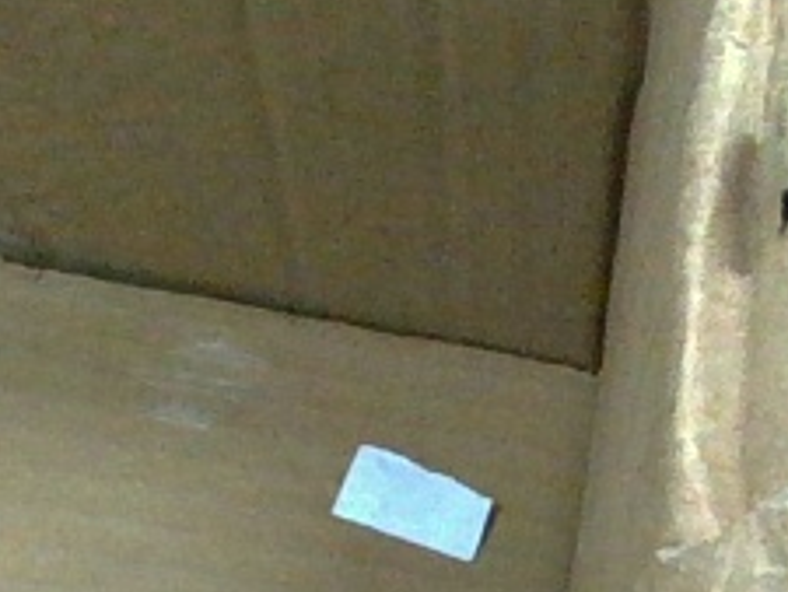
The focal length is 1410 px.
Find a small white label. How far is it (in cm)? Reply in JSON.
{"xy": [415, 502], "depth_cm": 29.1}
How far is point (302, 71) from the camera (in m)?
0.255
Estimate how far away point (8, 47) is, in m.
0.264
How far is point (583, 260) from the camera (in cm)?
28.3
